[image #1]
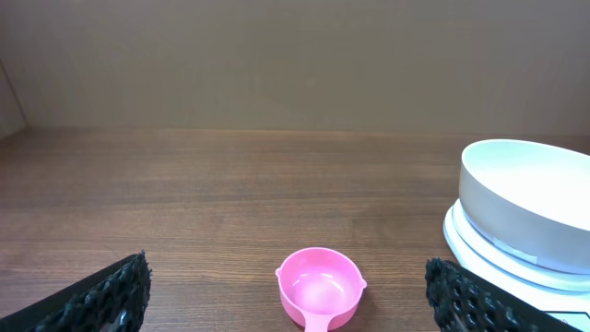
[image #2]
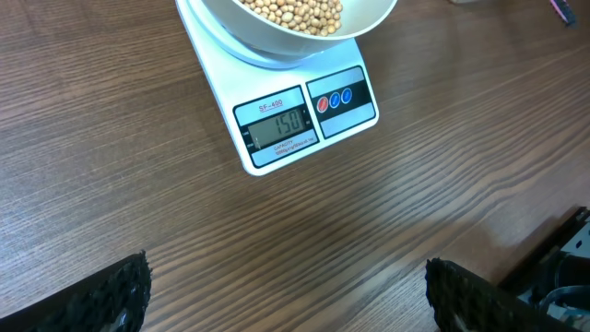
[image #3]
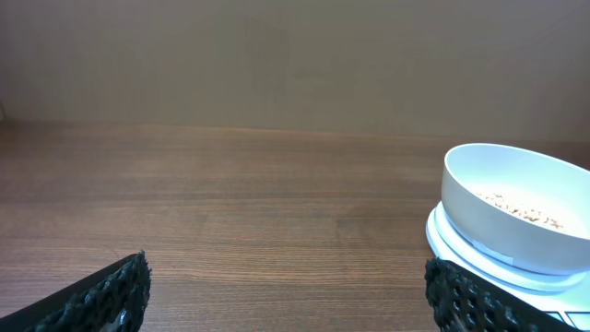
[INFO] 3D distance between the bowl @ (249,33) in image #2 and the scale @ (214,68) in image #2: 0.054 meters
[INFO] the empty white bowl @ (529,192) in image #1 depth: 0.353 meters
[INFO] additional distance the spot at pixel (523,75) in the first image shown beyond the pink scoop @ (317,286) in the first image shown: 0.285 meters
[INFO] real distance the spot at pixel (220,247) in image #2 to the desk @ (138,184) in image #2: 0.082 meters
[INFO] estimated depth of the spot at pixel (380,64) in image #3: 0.565 meters
